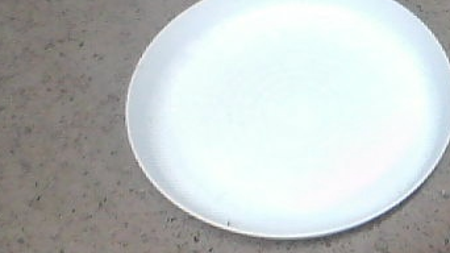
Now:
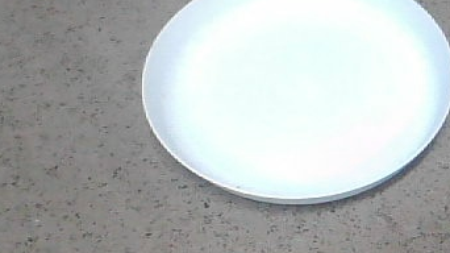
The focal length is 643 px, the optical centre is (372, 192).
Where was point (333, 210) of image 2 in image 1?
[328, 244]
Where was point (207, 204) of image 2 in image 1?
[196, 239]
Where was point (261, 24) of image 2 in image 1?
[252, 37]
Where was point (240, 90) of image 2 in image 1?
[230, 111]
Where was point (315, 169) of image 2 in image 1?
[309, 199]
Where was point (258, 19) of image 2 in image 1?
[249, 31]
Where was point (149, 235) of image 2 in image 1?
out of view
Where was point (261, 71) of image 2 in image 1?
[252, 90]
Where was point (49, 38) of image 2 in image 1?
[30, 54]
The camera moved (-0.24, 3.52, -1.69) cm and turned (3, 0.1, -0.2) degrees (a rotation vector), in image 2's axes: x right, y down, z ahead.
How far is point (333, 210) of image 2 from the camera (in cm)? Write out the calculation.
Same point in image 1: (328, 244)
Lens distortion: small
Corrected for the turn = (328, 244) rotated by (-3, -0.1, 0.2) degrees = (326, 278)
Shift in y = 278 − 210 = 68 px
Pixels from centre = 278 − 192 = 86 px
Depth = (focal length × move down − pixels from centre × move ahead) ÷ shift = (643 × 3.52 − 86 × (-1.69)) ÷ 68 = (2263.36 − (-145.34)) ÷ 68 = 2408.7 ÷ 68 = 35.4 cm
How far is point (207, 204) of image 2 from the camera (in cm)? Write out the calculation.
Same point in image 1: (196, 239)
Lens distortion: small
Corrected for the turn = (196, 239) rotated by (-3, -0.1, 0.2) degrees = (194, 272)
Shift in y = 272 − 204 = 68 px
Pixels from centre = 272 − 192 = 80 px
Depth = (focal length × move down − pixels from centre × move ahead) ÷ shift = (643 × 3.52 − 80 × (-1.69)) ÷ 68 = (2263.36 − (-135.2)) ÷ 68 = 2398.56 ÷ 68 = 35.3 cm
